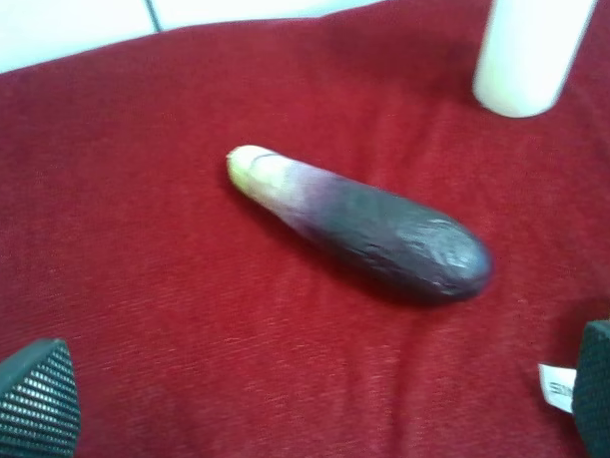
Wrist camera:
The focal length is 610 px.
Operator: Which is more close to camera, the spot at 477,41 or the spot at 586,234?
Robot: Looks like the spot at 586,234.
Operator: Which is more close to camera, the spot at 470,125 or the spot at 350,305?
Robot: Looks like the spot at 350,305.
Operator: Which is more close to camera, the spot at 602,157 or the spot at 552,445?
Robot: Looks like the spot at 552,445.
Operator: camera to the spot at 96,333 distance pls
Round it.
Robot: I'd say 31 cm.
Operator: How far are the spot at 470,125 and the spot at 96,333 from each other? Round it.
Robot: It comes to 24 cm.
